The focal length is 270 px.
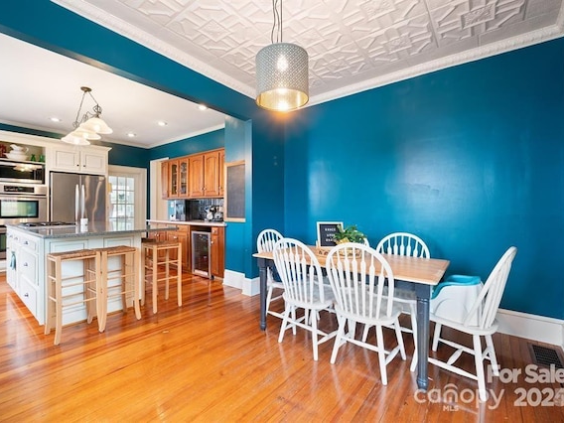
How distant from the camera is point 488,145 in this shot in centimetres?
269

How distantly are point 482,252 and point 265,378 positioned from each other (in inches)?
93.6

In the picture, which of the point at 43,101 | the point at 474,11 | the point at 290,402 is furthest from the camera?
the point at 43,101

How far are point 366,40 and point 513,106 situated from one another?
1496 mm

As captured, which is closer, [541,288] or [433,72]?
[541,288]

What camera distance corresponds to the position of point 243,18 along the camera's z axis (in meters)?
2.26

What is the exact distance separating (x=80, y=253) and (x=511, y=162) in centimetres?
408

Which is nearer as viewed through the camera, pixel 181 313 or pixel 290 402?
pixel 290 402

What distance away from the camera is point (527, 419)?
1.58 metres

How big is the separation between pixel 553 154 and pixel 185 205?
553cm

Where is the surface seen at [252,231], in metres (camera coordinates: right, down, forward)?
(-0.41, 0.28, 3.68)

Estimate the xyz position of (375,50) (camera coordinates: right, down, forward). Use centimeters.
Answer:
(94, -163, 276)

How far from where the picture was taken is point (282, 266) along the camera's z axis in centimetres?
223

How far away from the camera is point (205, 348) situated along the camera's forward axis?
2253mm

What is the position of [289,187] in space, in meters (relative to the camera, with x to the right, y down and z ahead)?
(0.10, -0.37, 4.12)

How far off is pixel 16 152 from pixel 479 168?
6817 mm

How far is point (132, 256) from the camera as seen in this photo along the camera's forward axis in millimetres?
3021

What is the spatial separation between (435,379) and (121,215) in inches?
266

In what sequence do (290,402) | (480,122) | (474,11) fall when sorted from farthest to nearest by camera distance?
(480,122), (474,11), (290,402)

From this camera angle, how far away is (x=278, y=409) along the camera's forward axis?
5.18ft

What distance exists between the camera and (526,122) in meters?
2.54

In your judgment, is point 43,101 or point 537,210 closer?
point 537,210

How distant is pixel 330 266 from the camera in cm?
195
